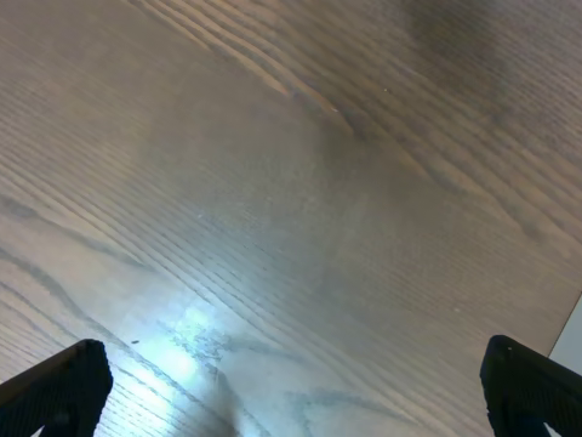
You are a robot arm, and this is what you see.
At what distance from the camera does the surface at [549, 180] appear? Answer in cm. ~32.7 centimeters
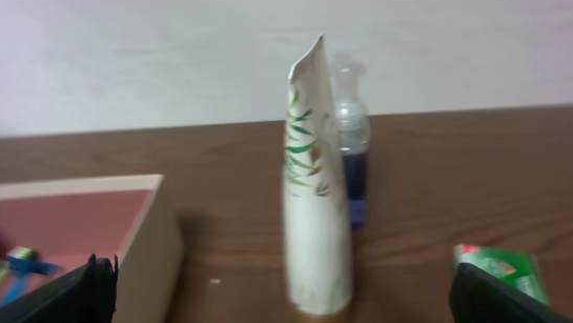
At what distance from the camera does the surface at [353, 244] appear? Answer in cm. ~34.1 centimeters
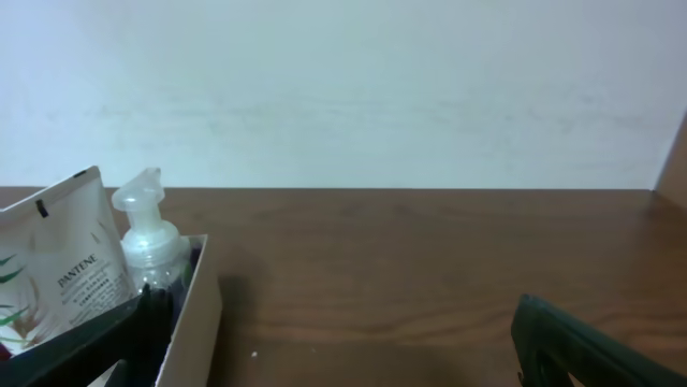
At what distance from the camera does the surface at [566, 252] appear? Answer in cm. ~46.2 centimeters
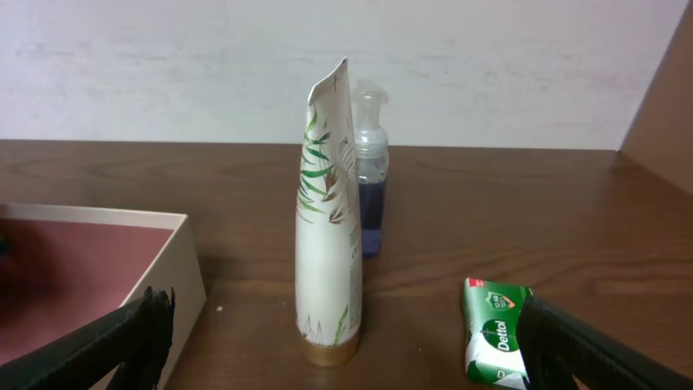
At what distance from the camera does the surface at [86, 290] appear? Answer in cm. ~30.8 centimeters
